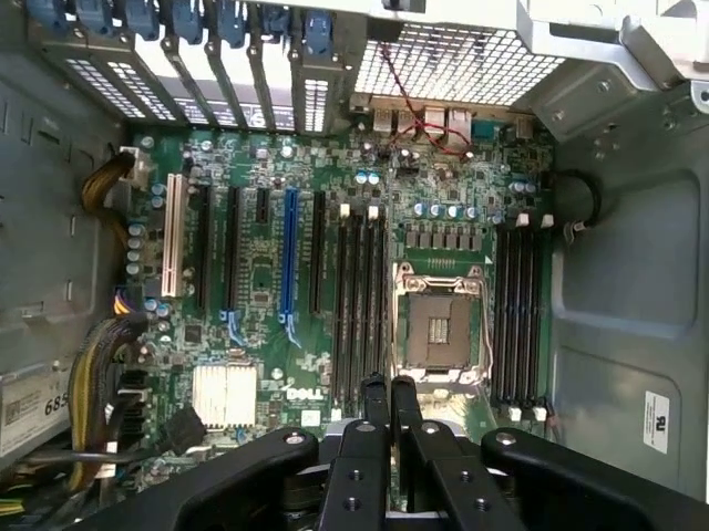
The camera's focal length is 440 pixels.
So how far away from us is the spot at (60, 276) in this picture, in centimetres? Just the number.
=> 24.3
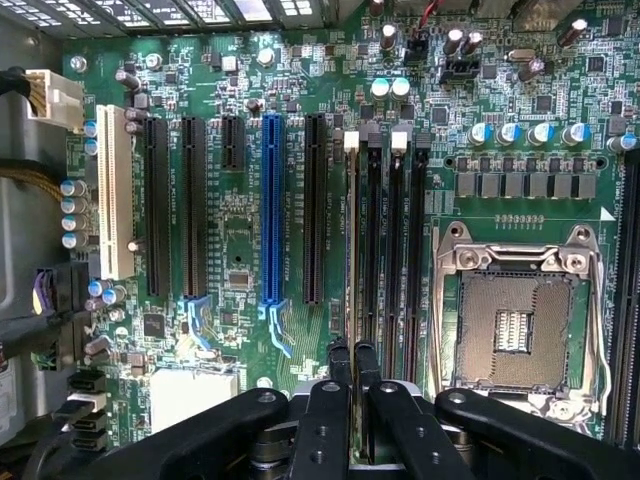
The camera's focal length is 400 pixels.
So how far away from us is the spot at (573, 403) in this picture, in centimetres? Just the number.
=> 18.4
